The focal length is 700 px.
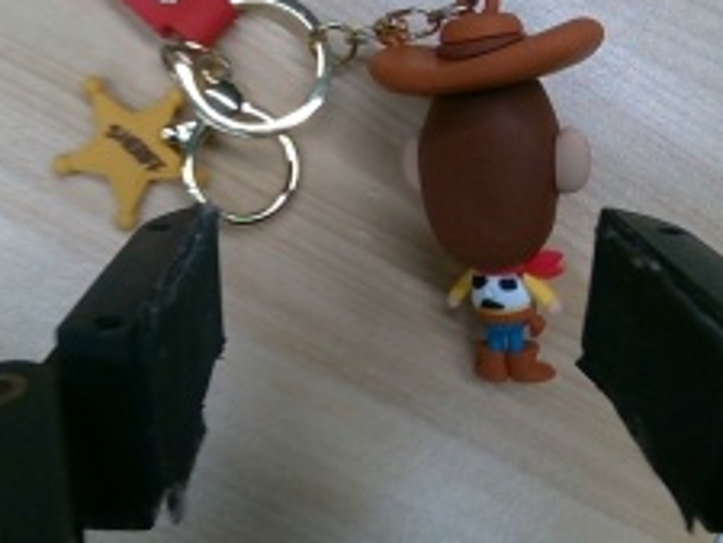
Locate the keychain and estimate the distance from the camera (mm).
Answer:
(490, 162), 119 mm

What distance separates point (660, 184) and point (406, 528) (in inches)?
3.62

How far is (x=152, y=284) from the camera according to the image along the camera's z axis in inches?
3.08

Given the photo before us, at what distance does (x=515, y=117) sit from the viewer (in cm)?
11.7

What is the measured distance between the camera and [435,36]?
0.460 feet

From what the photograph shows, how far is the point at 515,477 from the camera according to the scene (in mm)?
154

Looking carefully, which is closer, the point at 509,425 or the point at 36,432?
the point at 36,432

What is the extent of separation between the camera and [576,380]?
0.15 m

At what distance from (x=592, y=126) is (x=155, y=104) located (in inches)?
3.58

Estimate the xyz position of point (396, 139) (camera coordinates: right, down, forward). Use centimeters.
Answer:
(0.7, -2.7, 14.4)

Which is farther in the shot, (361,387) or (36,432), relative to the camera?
(361,387)

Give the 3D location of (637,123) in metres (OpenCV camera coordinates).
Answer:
(0.059, -0.032, 0.149)

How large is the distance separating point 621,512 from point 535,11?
0.11 meters

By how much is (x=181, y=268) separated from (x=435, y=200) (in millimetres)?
56

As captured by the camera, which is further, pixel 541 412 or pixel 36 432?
pixel 541 412

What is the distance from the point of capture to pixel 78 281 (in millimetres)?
140

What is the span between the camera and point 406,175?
0.14m

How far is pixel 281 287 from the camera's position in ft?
0.48
